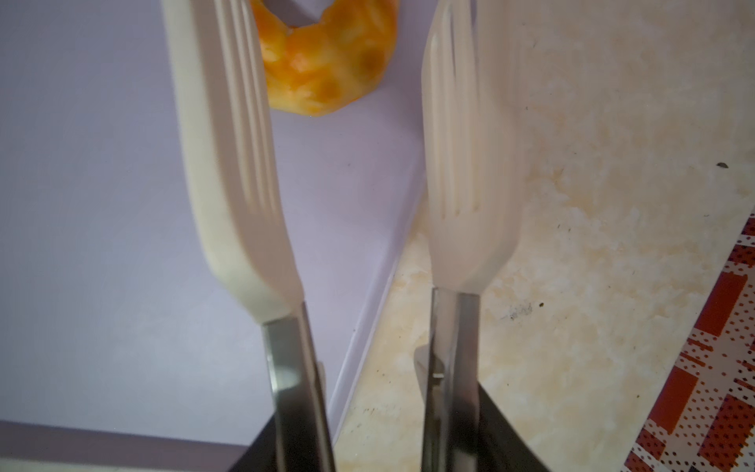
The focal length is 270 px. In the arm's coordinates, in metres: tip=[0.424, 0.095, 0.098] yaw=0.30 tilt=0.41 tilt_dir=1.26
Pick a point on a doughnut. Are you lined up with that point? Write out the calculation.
Doughnut: at (326, 59)
Where the gripper would land: (350, 298)
Offset right in the image ≈ -0.013 m
Offset up in the image ≈ 0.120 m
Image right, in the arm's axes = (cos(yaw), sin(yaw)) = (cos(0.30), sin(0.30)) = (0.955, 0.296)
Image up, in the arm's axes = (-sin(yaw), cos(yaw)) = (-0.296, 0.955)
Move = offset right * image right + offset up * image up = -0.013 * (0.955, 0.296) + 0.120 * (-0.296, 0.955) = (-0.048, 0.111) m
Goal = tip + move = (0.424, 0.095) + (-0.048, 0.111) = (0.376, 0.206) m
Length of the move = sqrt((-0.048)^2 + 0.111^2) = 0.121 m
Lined up (within 0.02 m)? 0.121 >= 0.02, so no
